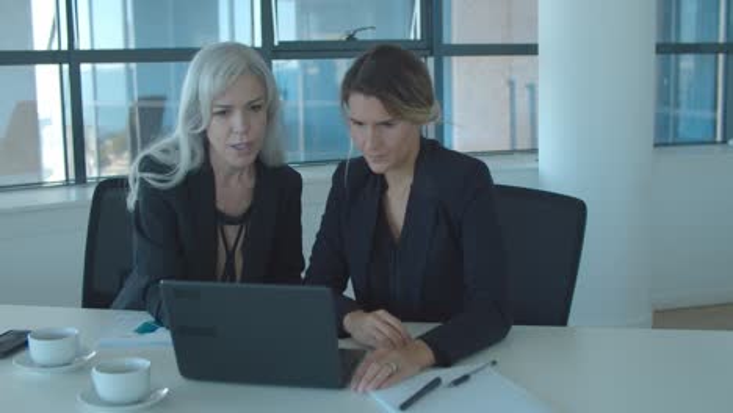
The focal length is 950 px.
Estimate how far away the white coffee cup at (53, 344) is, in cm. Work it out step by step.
Edges: (27, 347), (80, 347)
Real span ≈ 9.3 cm
Apparent span = 80 − 27 = 53 px
Distance from the camera = focal length × real span ÷ apparent span = 950 × 9.3 ÷ 53 = 166.7 cm
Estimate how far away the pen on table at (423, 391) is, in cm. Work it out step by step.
Edges: (398, 409), (441, 378)
Real span ≈ 8.5 cm
Apparent span = √((441 − 398)² + (409 − 378)²) = 53 px
Distance from the camera = focal length × real span ÷ apparent span = 950 × 8.5 ÷ 53 = 152.4 cm
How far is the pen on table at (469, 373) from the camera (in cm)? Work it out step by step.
Edges: (448, 386), (496, 360)
Real span ≈ 9.0 cm
Apparent span = √((496 − 448)² + (386 − 360)²) = 55 px
Distance from the camera = focal length × real span ÷ apparent span = 950 × 9.0 ÷ 55 = 155.5 cm
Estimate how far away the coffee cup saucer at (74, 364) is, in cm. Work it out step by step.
Edges: (12, 359), (96, 354)
Real span ≈ 15.1 cm
Apparent span = √((96 − 12)² + (359 − 354)²) = 84 px
Distance from the camera = focal length × real span ÷ apparent span = 950 × 15.1 ÷ 84 = 170.8 cm
